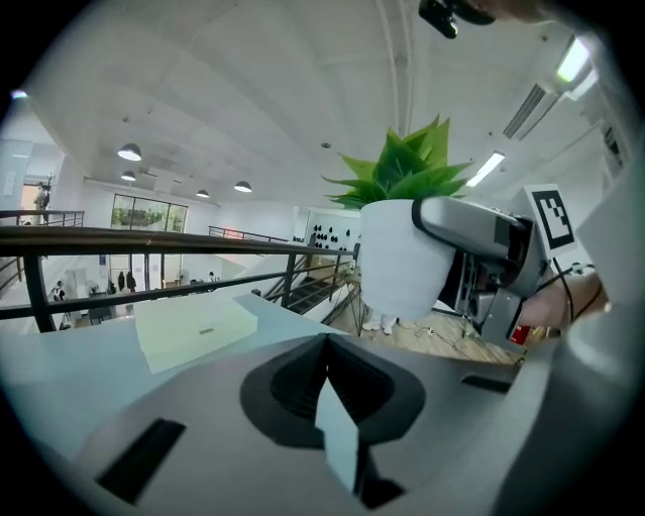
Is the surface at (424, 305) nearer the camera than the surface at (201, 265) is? yes
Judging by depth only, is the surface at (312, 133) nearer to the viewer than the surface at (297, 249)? no
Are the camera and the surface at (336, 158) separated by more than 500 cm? no
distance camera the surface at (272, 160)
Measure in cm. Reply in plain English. About 431 cm from the camera.
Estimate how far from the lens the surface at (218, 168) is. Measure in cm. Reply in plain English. Maybe 475 cm.
